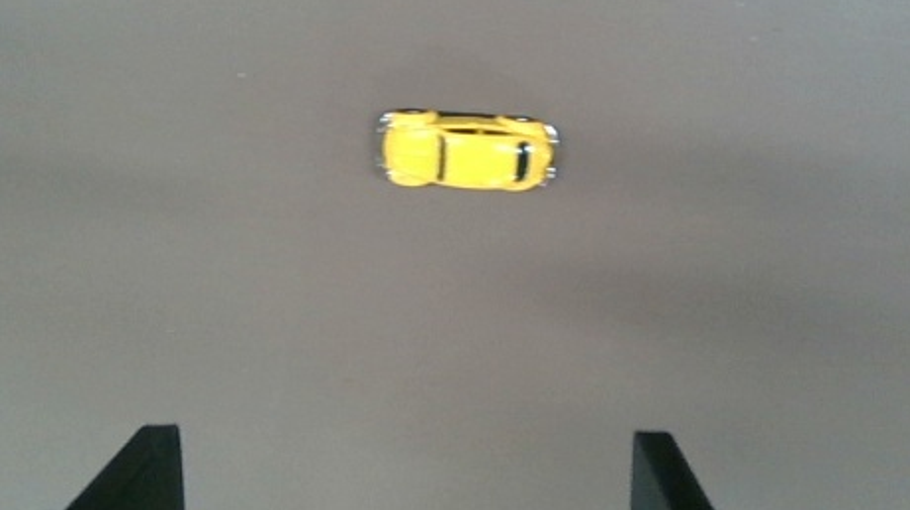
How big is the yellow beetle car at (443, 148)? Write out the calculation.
Real span ≈ 10.9 cm
Edge pixels: (381, 145), (555, 156)
Span in the image = √((555 − 381)² + (156 − 145)²) = 174 px
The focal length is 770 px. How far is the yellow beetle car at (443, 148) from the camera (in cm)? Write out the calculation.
Depth = focal length × real span ÷ span in the image = 770 × 10.9 ÷ 174 = 48.2 cm
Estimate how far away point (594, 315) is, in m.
0.531
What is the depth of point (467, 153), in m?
0.463
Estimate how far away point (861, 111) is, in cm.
49.1
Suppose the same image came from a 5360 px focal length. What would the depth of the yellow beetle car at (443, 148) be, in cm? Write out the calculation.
Depth = focal length × real span ÷ span in the image = 5360 × 10.9 ÷ 174 = 335.8 cm
